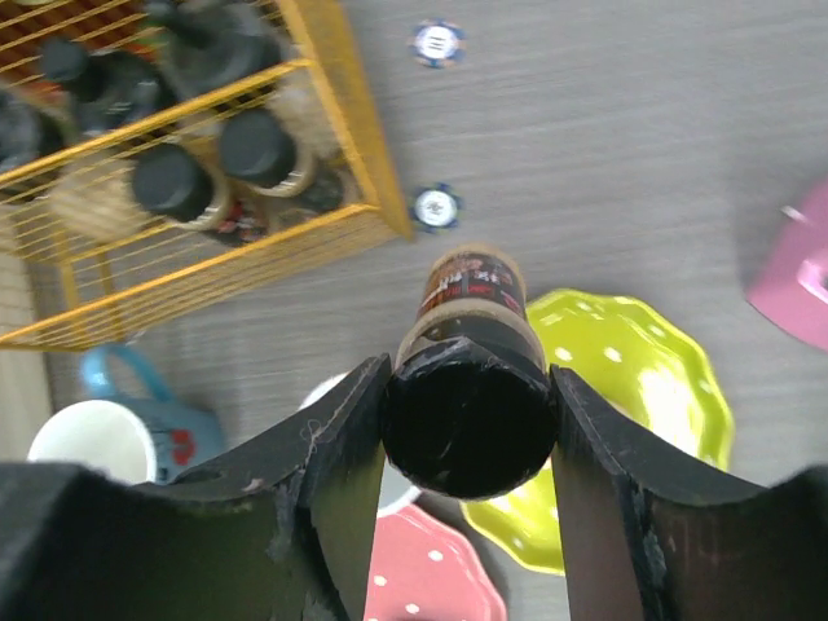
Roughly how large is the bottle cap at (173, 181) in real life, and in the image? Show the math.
Actual size ≈ 3.8 cm
Edge pixels: (146, 209), (195, 160)
Size in pixels = √((195 − 146)² + (209 − 160)²) = 69 px
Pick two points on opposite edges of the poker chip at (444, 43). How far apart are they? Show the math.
Actual size ≈ 4.4 cm
Edge pixels: (410, 43), (465, 43)
Size in pixels = 465 − 410 = 55 px
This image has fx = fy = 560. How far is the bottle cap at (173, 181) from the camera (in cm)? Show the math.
Distance = focal length × actual size ÷ size in pixels = 560 × 3.8 ÷ 69 = 30.8 cm
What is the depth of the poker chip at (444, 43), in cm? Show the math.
Distance = focal length × actual size ÷ size in pixels = 560 × 4.4 ÷ 55 = 44.8 cm
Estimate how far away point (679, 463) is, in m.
0.082
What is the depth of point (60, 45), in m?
0.276
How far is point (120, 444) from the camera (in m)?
0.356
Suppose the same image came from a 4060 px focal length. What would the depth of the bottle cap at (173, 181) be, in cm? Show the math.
Distance = focal length × actual size ÷ size in pixels = 4060 × 3.8 ÷ 69 = 223.6 cm
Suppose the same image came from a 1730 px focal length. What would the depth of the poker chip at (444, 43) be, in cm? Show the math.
Distance = focal length × actual size ÷ size in pixels = 1730 × 4.4 ÷ 55 = 138.4 cm
